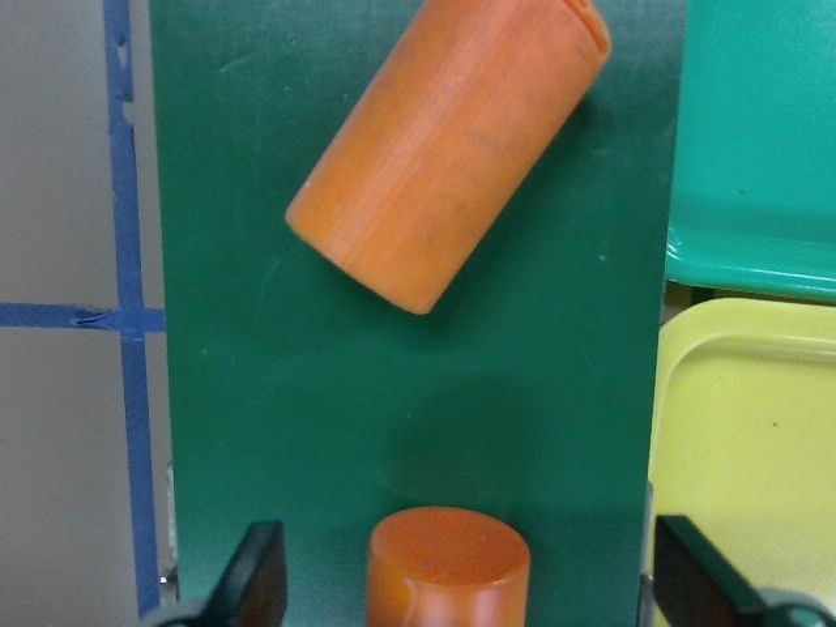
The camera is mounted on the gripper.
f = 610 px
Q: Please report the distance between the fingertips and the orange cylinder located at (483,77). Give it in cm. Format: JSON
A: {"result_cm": 11.3}
